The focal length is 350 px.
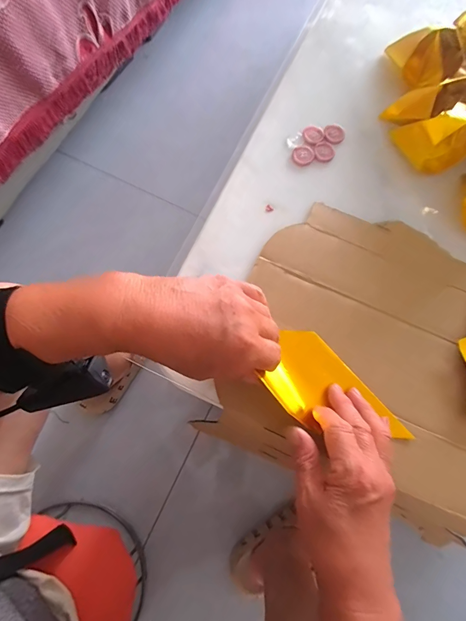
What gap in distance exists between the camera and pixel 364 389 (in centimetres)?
34.0

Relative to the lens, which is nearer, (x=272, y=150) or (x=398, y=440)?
(x=398, y=440)

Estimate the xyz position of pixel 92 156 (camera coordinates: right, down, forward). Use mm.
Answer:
(-467, -514, 1176)

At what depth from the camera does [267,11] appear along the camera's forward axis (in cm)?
115.0

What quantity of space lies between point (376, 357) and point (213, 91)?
46.93 inches

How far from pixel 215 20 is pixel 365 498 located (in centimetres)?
139.2

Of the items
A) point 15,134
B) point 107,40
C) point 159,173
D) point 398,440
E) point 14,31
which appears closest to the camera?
point 398,440

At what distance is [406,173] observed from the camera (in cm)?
42.1

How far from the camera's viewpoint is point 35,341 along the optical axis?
227 mm

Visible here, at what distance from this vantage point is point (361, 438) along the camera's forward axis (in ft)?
0.93

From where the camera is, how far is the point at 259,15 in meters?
1.15

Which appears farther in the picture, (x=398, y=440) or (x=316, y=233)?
(x=316, y=233)

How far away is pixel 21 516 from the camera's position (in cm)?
39.5

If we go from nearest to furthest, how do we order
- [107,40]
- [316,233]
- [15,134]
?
1. [316,233]
2. [15,134]
3. [107,40]

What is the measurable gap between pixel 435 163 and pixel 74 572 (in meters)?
0.64

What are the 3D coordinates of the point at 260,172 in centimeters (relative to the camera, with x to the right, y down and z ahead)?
(3.2, -15.8, 40.2)

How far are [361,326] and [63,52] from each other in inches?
28.54

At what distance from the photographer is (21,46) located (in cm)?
58.2

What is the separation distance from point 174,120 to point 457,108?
3.475 feet

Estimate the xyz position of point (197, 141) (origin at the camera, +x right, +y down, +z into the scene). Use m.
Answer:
(-0.130, -0.611, 1.278)

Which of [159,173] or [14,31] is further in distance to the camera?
[159,173]

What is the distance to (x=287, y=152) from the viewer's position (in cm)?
41.4

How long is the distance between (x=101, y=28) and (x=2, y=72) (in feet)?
0.76
